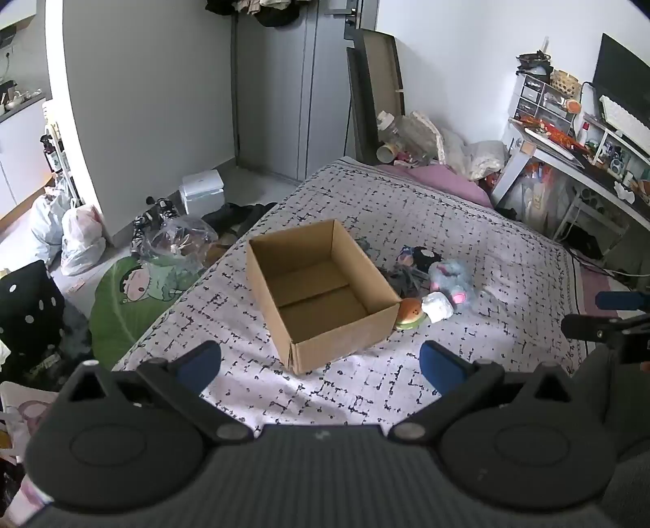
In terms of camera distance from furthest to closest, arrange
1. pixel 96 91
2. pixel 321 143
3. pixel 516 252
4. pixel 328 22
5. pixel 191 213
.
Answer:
pixel 321 143
pixel 191 213
pixel 328 22
pixel 96 91
pixel 516 252

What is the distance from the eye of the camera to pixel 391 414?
369 millimetres

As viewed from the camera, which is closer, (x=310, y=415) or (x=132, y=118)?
(x=310, y=415)

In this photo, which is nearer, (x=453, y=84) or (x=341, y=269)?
(x=341, y=269)

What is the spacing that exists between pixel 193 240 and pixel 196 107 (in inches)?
28.26

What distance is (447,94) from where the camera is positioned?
3.256ft

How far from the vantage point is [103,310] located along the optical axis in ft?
3.12

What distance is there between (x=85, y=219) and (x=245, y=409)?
1192mm

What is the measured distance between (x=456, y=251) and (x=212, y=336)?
514 mm

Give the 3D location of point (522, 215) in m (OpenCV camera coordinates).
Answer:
(0.787, -0.216, 0.979)

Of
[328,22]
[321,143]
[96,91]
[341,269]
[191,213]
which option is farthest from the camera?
[321,143]

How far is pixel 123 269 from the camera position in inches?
43.48

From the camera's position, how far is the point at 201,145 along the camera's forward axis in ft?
4.75

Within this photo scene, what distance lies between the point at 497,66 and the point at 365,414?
4.034 feet

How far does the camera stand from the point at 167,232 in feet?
3.81

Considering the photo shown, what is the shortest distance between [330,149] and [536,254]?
1110mm

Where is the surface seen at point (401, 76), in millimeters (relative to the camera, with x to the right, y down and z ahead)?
(335, -811, 1036)

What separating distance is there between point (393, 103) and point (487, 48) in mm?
475

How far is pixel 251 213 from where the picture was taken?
1.34 metres

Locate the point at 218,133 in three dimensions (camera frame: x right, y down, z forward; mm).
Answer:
(-582, -779, 1516)

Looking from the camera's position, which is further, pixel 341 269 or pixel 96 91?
pixel 96 91

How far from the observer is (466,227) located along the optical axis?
67.4cm

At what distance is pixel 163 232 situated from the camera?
44.99 inches
